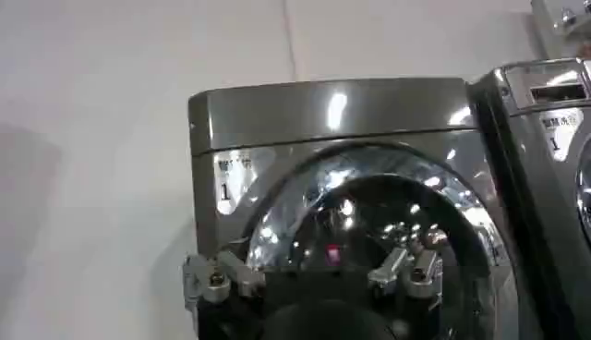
**In this picture, how far from the camera is point (141, 124)?
A) 13.4 feet
B) 4.2 feet
C) 7.5 feet
D) 23.8 feet**
B

**From the camera, how far is the dryer door at (370, 222)?
A) 2.0 feet
B) 1.1 feet**
A

**Is it point (76, 88) or point (14, 284) that's closer to the camera?
A) point (14, 284)
B) point (76, 88)**
A

**point (247, 20) vs point (208, 136), which is further away
A) point (208, 136)
B) point (247, 20)**
B

**Report the depth value at point (174, 118).
A) 4.3 feet
B) 3.1 feet**
A

**In this picture, how far from the camera is point (28, 102)?
A) 4.1 feet
B) 8.7 feet**
A

